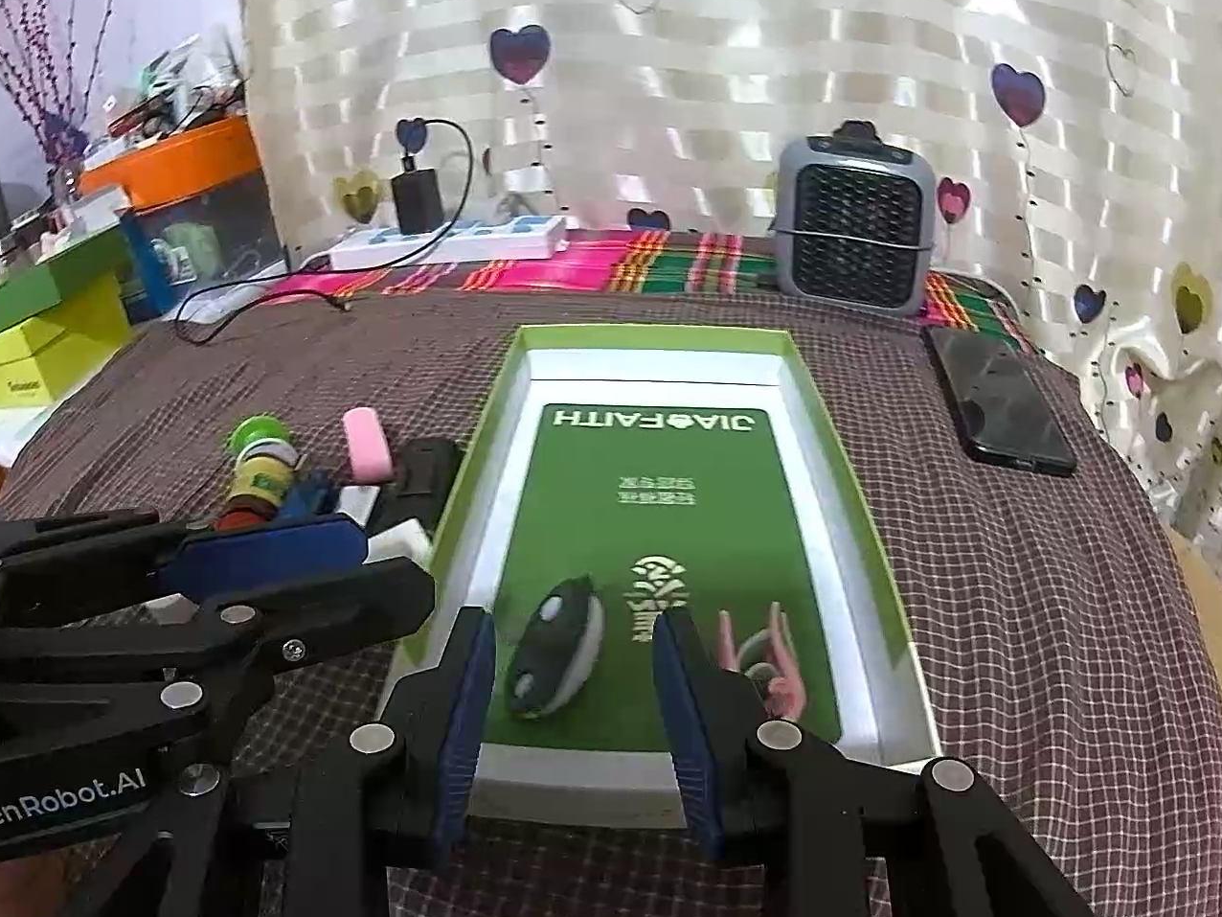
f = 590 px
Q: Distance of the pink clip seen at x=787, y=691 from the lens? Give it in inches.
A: About 6 in.
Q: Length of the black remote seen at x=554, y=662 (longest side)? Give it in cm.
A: About 5 cm.
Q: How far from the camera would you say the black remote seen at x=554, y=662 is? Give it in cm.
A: About 17 cm.
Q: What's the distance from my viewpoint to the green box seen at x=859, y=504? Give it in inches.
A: About 7 in.
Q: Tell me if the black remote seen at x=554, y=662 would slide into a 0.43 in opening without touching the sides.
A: No.
